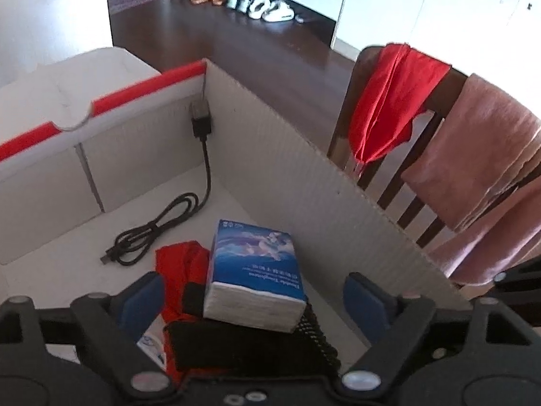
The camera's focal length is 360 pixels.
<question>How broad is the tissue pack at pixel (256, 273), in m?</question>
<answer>0.052 m</answer>
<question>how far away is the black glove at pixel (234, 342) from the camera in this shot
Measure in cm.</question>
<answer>Close to 17.8 cm.</answer>
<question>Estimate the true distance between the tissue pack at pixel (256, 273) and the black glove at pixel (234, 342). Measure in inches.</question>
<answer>Best guess: 1.5 in.</answer>
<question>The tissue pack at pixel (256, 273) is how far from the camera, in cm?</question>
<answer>Around 18.9 cm.</answer>
